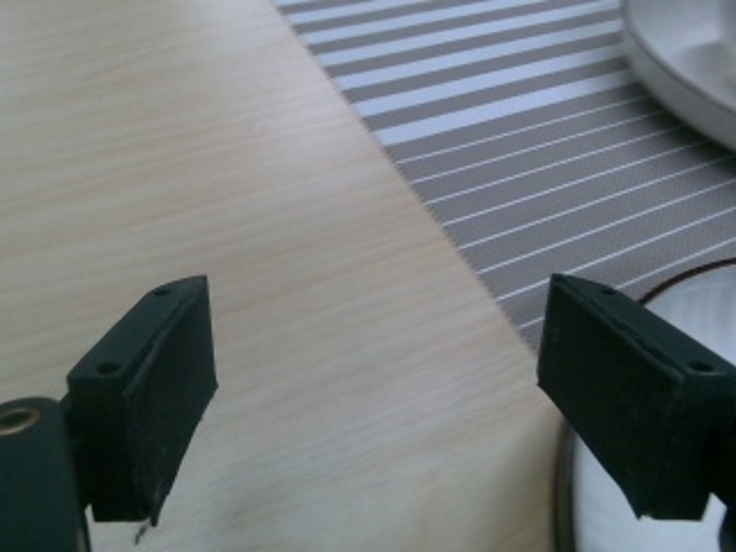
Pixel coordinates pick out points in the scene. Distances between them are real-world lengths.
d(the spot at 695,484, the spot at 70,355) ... 16.4cm
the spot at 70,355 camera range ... 15.4cm
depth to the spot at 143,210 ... 19.2cm
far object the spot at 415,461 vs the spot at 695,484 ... the spot at 415,461
